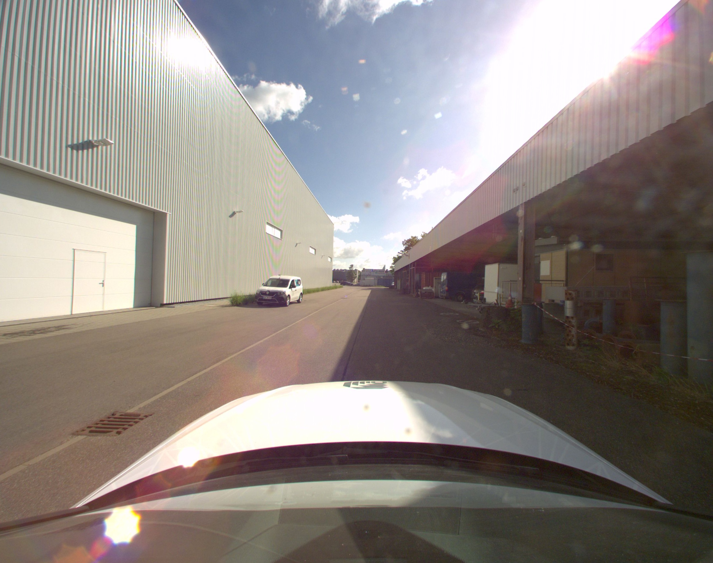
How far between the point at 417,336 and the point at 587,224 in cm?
1464

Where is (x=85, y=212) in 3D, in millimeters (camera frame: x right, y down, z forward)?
(-9988, -2394, 9651)

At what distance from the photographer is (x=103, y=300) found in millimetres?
10360

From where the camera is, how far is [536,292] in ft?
26.4

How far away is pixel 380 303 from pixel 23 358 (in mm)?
15344

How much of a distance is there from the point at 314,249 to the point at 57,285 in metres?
34.8

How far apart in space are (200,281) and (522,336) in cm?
1569

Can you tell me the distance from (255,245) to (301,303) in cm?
765

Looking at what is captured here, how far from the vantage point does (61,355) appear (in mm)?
5147

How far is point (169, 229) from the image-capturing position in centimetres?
1274

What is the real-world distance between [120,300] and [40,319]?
2850mm

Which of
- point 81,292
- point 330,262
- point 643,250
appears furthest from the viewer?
point 330,262

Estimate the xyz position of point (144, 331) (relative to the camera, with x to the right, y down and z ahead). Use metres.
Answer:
(-6.10, 1.42, 7.50)

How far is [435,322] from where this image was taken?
9.93 metres

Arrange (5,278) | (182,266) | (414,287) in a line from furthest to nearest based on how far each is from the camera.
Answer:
(414,287), (182,266), (5,278)

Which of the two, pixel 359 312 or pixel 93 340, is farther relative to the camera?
pixel 359 312

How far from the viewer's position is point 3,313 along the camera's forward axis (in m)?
7.60

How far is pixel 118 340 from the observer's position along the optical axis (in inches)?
256

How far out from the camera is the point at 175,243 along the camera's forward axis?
13.1 meters

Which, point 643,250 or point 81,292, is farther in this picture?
point 81,292

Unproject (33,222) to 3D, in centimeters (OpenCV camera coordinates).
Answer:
(-1007, -173, 818)

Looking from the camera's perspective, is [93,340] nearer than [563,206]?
Yes

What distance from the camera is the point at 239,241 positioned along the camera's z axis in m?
19.3
